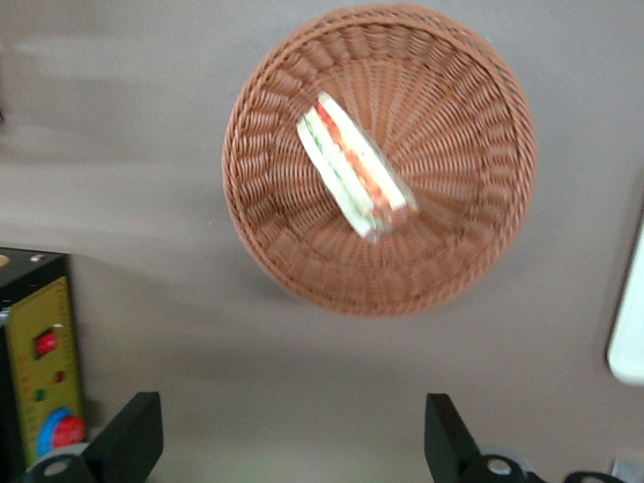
The vector from the sandwich seen at (350, 180) to the basket seen at (466, 238) has a length of 156 millimetres.
Seen from the camera, the sandwich seen at (350, 180) lies at a depth of 381 millimetres.
Looking at pixel (109, 288) and pixel (79, 45), the camera sits closer to pixel (79, 45).
From where the picture was taken, the basket seen at (466, 238) is about 461 millimetres away.
A straight line from pixel (318, 44) to pixel (79, 45) would be 252 millimetres long.
